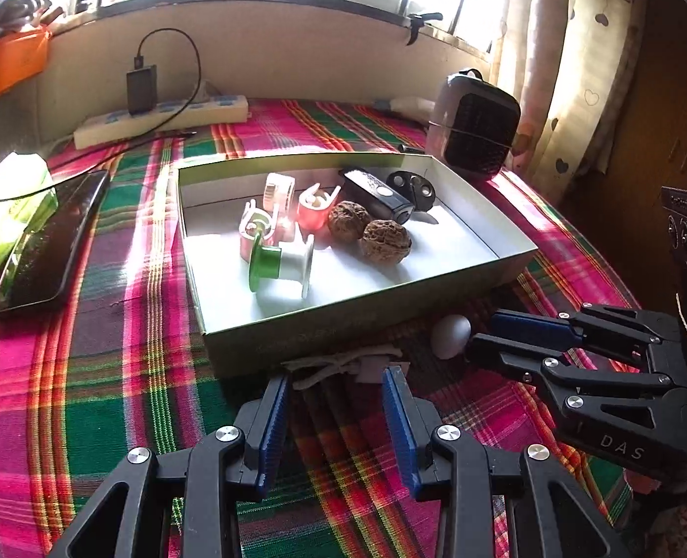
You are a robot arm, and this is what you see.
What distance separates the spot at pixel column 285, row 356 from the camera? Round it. 14 cm
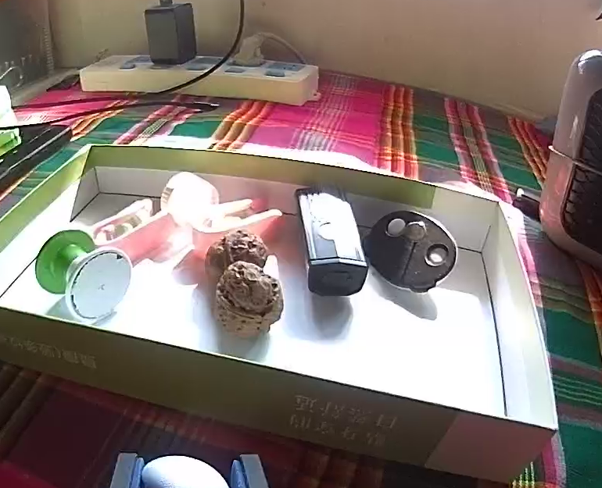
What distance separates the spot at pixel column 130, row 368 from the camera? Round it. 15 cm
